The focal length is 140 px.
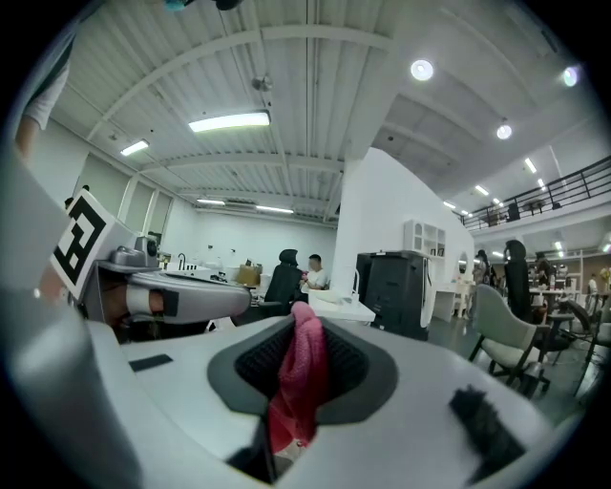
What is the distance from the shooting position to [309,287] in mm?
2131

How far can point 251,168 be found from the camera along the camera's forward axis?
9.092 feet

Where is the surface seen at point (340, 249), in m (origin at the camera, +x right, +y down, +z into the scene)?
(0.391, 0.045, 1.734)

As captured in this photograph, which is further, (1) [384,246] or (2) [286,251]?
(1) [384,246]

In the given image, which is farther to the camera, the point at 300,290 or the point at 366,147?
the point at 300,290

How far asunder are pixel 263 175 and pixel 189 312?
11.454 feet

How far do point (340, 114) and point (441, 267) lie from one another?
3237 millimetres

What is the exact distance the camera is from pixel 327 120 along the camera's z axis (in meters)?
1.48

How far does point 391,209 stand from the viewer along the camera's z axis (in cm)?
254.7

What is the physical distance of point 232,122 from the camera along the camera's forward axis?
4.109 ft

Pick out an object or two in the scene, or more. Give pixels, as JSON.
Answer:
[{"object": "towel", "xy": [297, 377]}]

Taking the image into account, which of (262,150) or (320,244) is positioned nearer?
(262,150)

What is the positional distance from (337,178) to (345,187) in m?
0.92

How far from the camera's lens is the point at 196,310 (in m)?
0.09

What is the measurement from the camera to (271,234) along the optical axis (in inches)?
185.51

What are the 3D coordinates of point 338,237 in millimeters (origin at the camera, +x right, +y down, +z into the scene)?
(385, -113, 1817)

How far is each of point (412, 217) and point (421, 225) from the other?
0.976ft

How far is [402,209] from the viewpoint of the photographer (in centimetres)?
256.9
